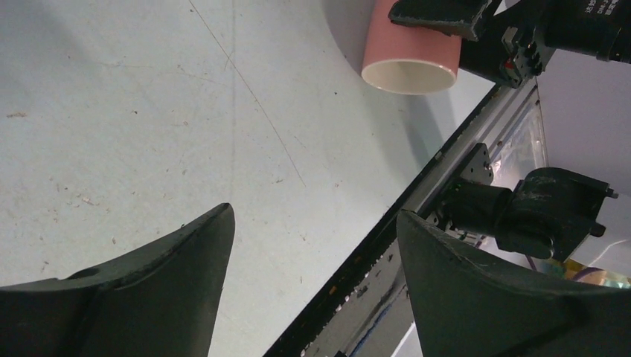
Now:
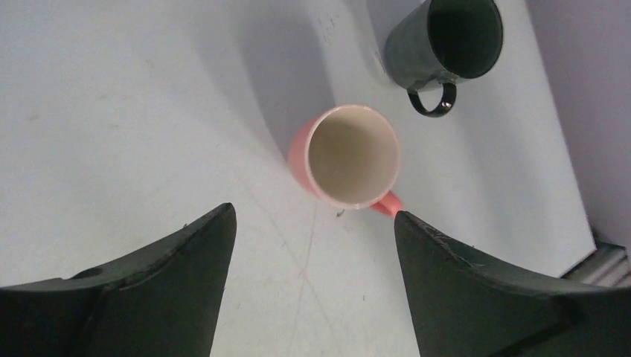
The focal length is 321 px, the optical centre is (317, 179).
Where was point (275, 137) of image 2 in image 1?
out of view
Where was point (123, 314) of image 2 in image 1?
on the gripper
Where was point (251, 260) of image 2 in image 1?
[139, 32]
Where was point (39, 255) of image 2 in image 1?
out of view
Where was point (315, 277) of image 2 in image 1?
[250, 68]
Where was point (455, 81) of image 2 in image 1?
out of view
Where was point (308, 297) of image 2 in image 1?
[245, 99]
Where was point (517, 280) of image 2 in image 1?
on the gripper
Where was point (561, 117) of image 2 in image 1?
out of view
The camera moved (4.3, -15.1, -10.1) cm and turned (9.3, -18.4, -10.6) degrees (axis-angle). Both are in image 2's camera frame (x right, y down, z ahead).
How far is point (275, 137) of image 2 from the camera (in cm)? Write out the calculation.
Same point in image 1: out of view, so can't triangulate
Depth ≈ 33.0 cm
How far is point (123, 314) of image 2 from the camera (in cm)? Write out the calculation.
Same point in image 1: it moves with the camera, so can't triangulate
Depth ≈ 6.6 cm
